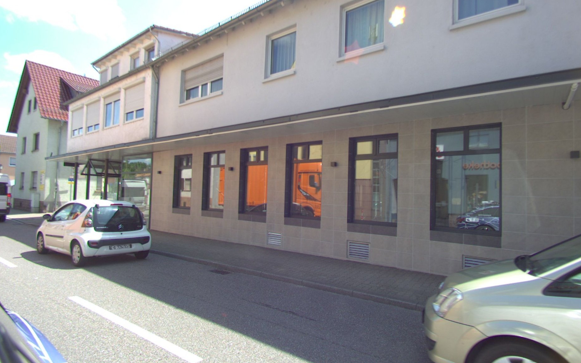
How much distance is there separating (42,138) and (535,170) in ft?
94.7

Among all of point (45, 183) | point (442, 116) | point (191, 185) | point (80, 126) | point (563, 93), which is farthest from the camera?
point (45, 183)

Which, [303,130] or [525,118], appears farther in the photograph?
[303,130]

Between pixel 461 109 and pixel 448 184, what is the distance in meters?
1.41

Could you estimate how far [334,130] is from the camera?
7.67m

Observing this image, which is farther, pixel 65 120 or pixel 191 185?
pixel 65 120

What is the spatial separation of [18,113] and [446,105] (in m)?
34.1

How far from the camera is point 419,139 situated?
6445 mm

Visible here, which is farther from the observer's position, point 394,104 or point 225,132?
point 225,132

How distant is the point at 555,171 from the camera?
5151 mm

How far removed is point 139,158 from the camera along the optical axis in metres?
15.4

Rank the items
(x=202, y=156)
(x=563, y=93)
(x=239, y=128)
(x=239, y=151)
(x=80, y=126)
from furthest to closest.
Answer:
(x=80, y=126), (x=202, y=156), (x=239, y=151), (x=239, y=128), (x=563, y=93)

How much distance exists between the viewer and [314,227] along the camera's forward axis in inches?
310

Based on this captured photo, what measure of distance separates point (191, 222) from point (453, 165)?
8.48 meters

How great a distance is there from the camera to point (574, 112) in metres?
5.03

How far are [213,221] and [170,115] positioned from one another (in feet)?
16.2

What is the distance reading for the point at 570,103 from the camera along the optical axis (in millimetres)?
5049

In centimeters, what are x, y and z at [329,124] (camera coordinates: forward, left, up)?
(749, -94, 133)

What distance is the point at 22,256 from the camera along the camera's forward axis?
7.63m

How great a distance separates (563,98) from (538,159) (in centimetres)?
100

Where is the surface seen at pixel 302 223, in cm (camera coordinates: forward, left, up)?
(811, -30, -107)

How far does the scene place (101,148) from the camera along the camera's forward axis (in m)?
15.7

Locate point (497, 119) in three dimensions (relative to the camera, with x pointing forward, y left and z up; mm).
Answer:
(5665, -3693, 1078)
